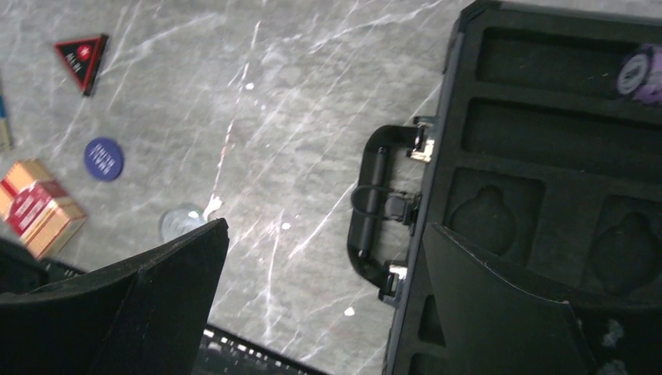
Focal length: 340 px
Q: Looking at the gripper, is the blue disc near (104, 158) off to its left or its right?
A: The answer is left.
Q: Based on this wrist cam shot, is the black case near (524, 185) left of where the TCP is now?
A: No.
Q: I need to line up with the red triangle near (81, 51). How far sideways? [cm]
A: Roughly 26.4 cm to the left for the red triangle near (81, 51).
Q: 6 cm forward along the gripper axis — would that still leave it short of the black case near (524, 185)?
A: Yes.
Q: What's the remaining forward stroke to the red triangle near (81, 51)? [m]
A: Approx. 0.252 m.
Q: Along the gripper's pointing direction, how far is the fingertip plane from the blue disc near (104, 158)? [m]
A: 0.176 m ahead.
